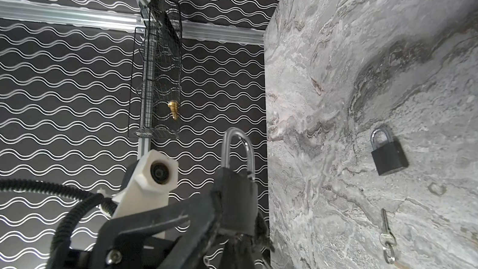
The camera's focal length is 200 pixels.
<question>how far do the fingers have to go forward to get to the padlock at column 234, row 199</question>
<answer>1.7 cm</answer>
